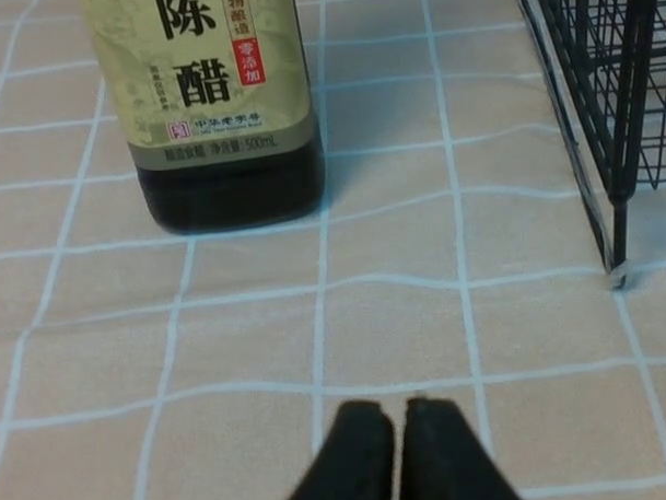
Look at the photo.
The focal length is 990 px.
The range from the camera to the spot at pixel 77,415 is 29.9 centimetres.
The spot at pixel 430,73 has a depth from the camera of 41.5 centimetres.
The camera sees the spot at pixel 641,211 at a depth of 33.5 centimetres.
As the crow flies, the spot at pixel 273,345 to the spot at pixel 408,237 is 6.4 centimetres.
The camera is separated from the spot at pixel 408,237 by 34.1 centimetres.
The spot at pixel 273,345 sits 31.1 centimetres from the camera.
